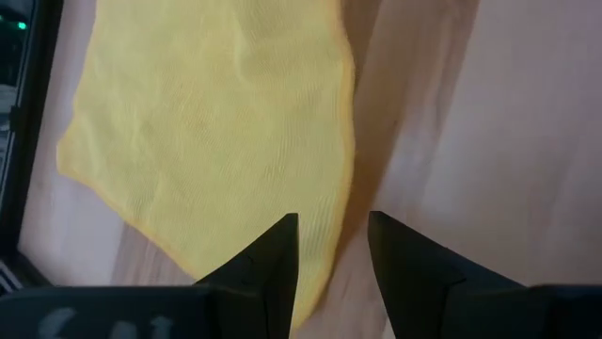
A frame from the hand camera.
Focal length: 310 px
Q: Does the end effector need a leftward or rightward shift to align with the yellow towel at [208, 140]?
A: left
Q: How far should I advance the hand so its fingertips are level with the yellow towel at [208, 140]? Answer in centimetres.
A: roughly 9.4 centimetres
